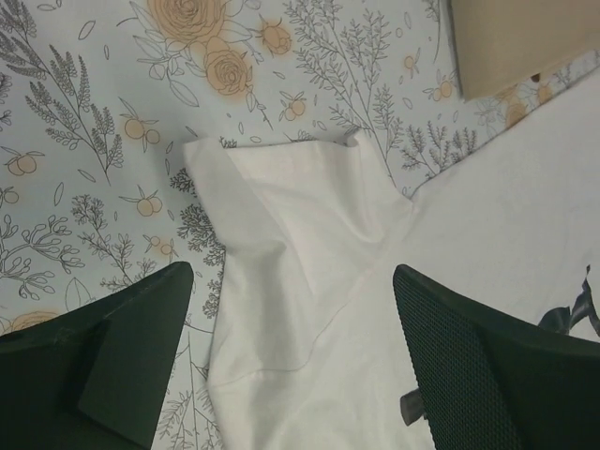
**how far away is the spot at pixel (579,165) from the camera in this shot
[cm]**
I'd estimate 38.1 centimeters.

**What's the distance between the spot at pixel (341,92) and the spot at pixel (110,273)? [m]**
approx 0.198 meters

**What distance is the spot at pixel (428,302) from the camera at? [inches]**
I'd say 4.3 inches.

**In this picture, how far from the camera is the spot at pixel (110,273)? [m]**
The spot at pixel (110,273) sits about 0.230 meters away.

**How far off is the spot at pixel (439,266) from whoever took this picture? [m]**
0.337 meters or so.

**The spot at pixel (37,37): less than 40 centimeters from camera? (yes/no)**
yes

